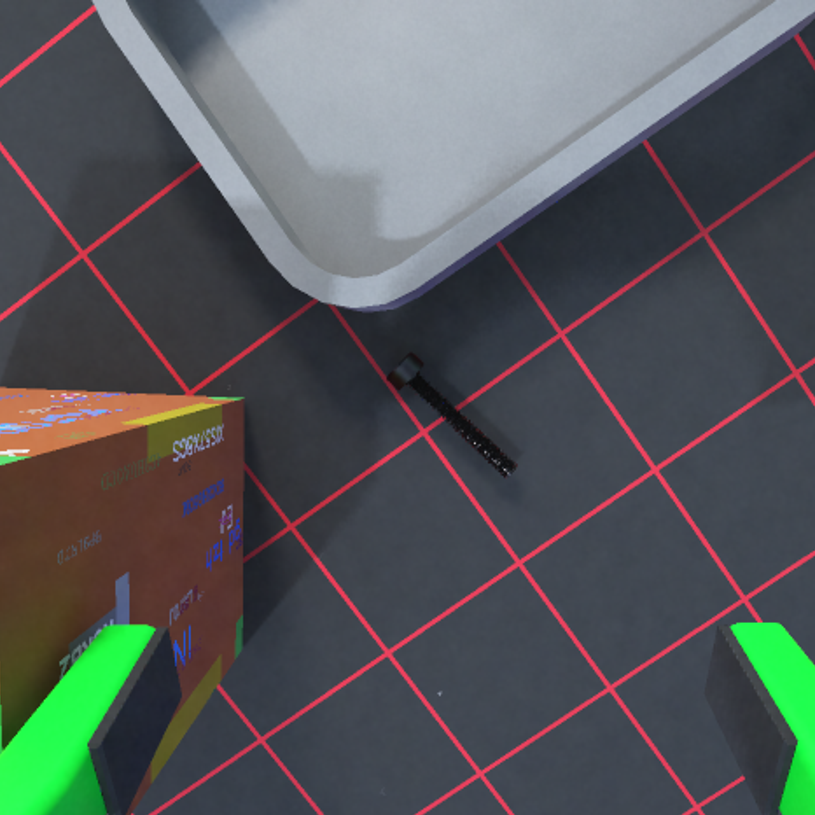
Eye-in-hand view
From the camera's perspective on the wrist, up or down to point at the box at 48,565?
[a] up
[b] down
a
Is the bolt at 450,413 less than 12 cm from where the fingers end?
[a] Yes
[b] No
a
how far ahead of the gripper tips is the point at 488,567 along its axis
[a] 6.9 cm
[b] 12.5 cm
a
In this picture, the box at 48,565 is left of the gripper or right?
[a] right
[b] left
b
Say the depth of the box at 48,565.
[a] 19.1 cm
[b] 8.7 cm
b
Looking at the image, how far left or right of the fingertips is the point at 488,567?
right by 1.2 cm
